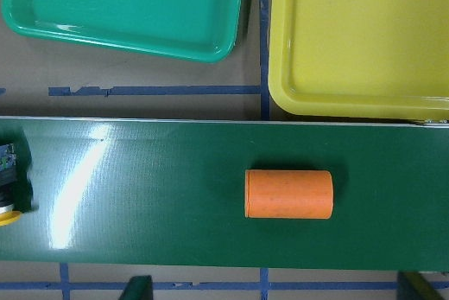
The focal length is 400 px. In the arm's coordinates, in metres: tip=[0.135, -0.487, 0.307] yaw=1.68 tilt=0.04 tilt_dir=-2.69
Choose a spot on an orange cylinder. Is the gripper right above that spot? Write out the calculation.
Orange cylinder: pixel (276, 194)
Spot straight below the gripper: (259, 184)
Gap right in the image ≈ 0.015 m
Gap up in the image ≈ -0.009 m
Image right, in the arm's axes = (cos(yaw), sin(yaw)) = (cos(1.68), sin(1.68)) = (-0.109, 0.994)
Image up, in the arm's axes = (-sin(yaw), cos(yaw)) = (-0.994, -0.109)
Move = gap right × image right + gap up × image up = 0.015 × (-0.109, 0.994) + (-0.009) × (-0.994, -0.109) = (0.007, 0.016) m
New position = tip + move = (0.135, -0.487) + (0.007, 0.016) = (0.142, -0.471) m
Distance to move = √(0.007² + 0.016²) = 0.017 m
Lined up (within 0.02 m)? 0.017 < 0.02, so yes
